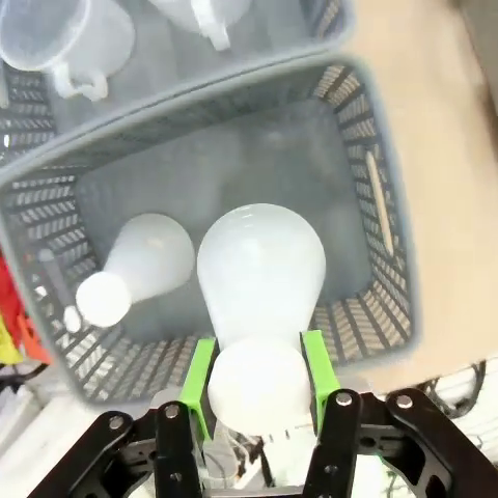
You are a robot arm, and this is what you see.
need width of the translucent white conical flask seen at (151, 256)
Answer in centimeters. 5.8 centimeters, roughly.
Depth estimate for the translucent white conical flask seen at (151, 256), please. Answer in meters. I'd estimate 0.319 meters.
